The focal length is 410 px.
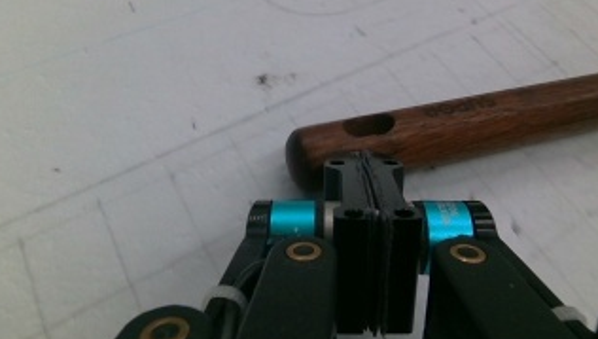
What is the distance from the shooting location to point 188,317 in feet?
0.18

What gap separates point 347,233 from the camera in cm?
7.0

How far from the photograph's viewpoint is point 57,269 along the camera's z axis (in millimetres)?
101

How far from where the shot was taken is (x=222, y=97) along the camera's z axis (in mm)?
129

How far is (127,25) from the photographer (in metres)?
0.14

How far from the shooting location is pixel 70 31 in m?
0.14

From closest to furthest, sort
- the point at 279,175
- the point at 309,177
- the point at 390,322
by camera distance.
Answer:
1. the point at 390,322
2. the point at 309,177
3. the point at 279,175

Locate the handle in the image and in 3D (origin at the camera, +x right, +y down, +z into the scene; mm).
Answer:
(504, 114), at (54, -14, 105)

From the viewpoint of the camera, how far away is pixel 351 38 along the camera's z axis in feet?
0.47

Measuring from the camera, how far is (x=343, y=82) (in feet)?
0.44

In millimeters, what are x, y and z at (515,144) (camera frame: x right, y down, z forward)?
(65, -7, 119)

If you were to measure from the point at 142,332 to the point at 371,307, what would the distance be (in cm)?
3.9

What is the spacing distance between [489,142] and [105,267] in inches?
4.18

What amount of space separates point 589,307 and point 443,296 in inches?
2.75

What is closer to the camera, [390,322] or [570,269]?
[390,322]

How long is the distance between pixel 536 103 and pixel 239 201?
9.0 cm

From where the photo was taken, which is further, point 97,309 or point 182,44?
point 182,44

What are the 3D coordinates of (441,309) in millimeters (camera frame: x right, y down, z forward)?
(22, 22, 63)
